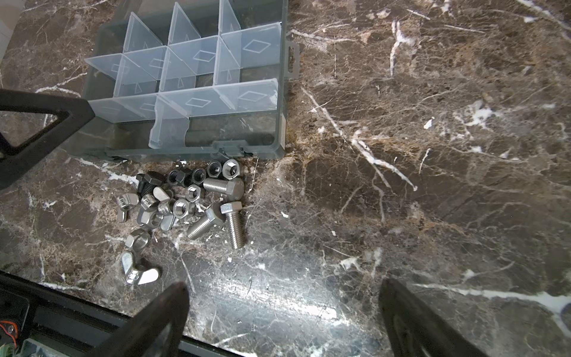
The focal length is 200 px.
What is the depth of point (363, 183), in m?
0.218
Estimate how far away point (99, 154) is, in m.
0.260
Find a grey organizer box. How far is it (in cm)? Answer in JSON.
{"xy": [167, 98], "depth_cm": 24.2}
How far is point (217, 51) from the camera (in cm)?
22.7
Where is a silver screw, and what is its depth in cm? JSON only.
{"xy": [230, 208], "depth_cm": 22.4}
